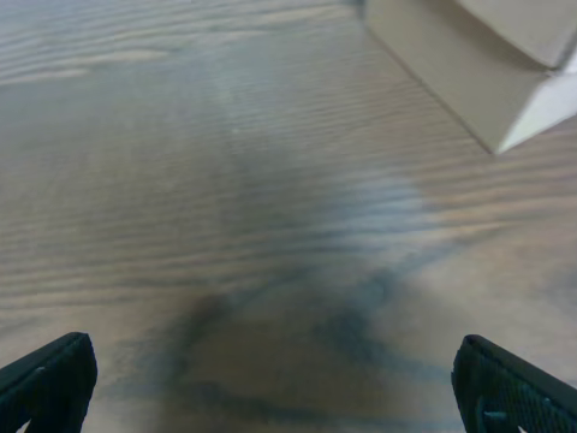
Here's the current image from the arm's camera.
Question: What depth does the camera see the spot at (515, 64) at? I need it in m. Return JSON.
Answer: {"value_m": 0.180}

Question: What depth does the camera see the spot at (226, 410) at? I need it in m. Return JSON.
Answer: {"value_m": 0.172}

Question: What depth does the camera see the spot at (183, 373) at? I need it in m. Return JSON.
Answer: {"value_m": 0.180}

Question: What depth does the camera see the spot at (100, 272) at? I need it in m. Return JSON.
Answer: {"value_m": 0.207}

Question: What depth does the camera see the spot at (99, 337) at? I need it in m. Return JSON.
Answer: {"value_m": 0.190}

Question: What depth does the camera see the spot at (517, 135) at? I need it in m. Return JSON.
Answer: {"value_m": 0.210}

